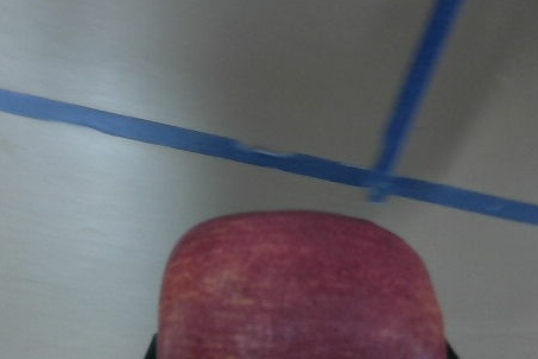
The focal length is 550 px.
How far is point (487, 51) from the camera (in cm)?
21.5
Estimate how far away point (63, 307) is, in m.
0.27
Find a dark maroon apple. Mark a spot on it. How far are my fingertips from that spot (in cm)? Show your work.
Where the fingertips would meet: pixel (294, 355), depth ≈ 16.0 cm
Dark maroon apple: pixel (302, 328), depth ≈ 11.7 cm
Forward = object depth − fingertip depth = 11.7 − 16.0 = -4.3 cm
Right of the fingertips ≈ -0.1 cm
Down from the fingertips ≈ -2.1 cm
Total distance = √(forward² + right² + down²) = √((-4.3)² + (-0.1)² + (-2.1)²) = 4.8 cm
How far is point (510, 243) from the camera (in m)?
0.25
